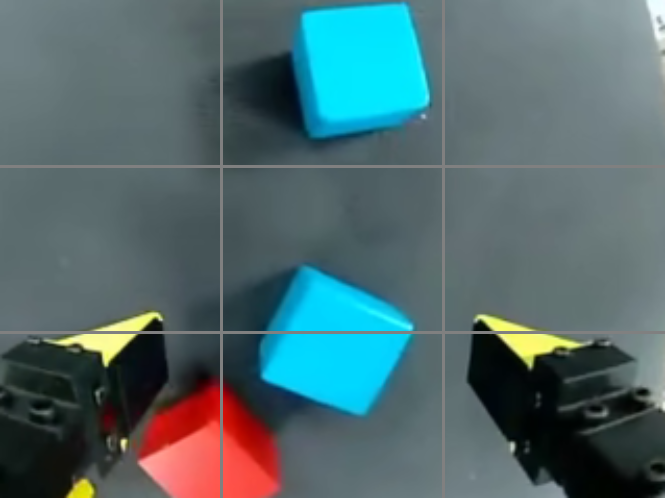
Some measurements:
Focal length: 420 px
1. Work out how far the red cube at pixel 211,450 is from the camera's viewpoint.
About 0.104 metres
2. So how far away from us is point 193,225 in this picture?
About 0.125 metres
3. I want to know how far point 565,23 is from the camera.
About 0.141 metres
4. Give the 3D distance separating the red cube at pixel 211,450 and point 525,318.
About 0.118 metres
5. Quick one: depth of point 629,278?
About 0.160 metres
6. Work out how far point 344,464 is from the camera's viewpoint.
About 0.143 metres
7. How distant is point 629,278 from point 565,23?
About 0.117 metres
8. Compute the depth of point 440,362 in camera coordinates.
About 0.145 metres
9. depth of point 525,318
About 0.150 metres
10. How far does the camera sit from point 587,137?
About 0.148 metres
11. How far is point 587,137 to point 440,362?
About 0.107 metres
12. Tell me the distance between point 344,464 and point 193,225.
About 0.101 metres
